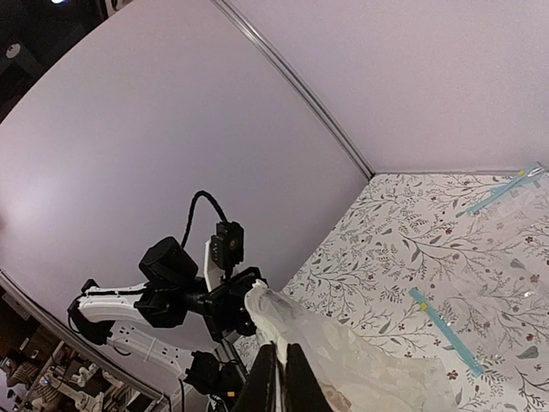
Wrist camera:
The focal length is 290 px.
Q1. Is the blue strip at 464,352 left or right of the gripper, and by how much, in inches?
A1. 11 inches right

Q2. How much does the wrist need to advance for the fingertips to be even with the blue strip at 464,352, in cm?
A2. 15 centimeters

